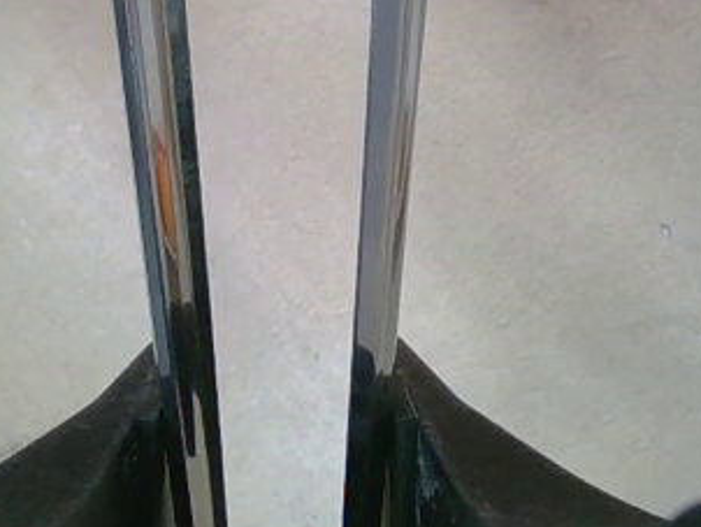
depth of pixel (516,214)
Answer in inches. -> 9.3 inches.
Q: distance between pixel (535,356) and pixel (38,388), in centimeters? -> 14.7 centimeters.
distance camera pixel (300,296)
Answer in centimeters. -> 25.1 centimeters.
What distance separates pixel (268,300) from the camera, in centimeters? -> 25.3 centimeters.
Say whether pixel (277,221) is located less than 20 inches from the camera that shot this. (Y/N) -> Y.
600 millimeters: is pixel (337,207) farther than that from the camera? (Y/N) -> N.
